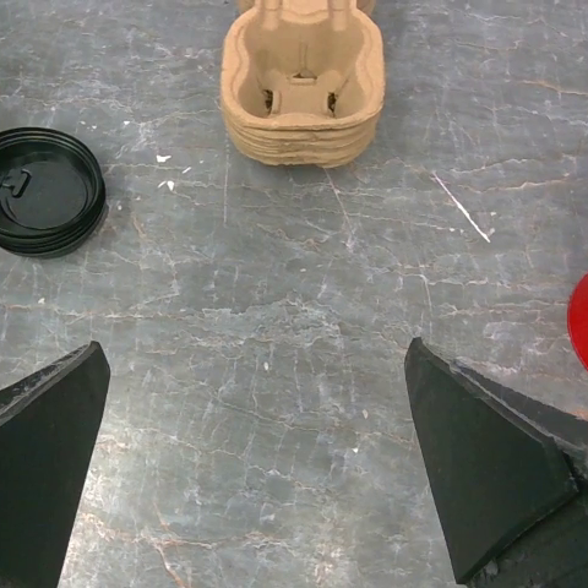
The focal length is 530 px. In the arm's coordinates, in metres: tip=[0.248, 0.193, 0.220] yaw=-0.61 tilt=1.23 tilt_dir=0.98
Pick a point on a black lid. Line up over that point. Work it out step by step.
Black lid: at (31, 183)
Spot straight below the gripper: (269, 430)
Error right in the image ~ -0.167 m
Error up in the image ~ 0.166 m
Image right, in the arm's axes = (cos(yaw), sin(yaw)) = (cos(-0.61), sin(-0.61)) = (0.820, -0.573)
Image up, in the arm's axes = (-sin(yaw), cos(yaw)) = (0.573, 0.820)
Move = error right * image right + error up * image up = -0.167 * (0.820, -0.573) + 0.166 * (0.573, 0.820) = (-0.042, 0.232) m
Target = tip + move = (0.248, 0.193) + (-0.042, 0.232) = (0.206, 0.425) m
Distance to move = sqrt((-0.042)**2 + 0.232**2) = 0.236 m
Already lined up (within 0.02 m)? 0.236 >= 0.02, so no
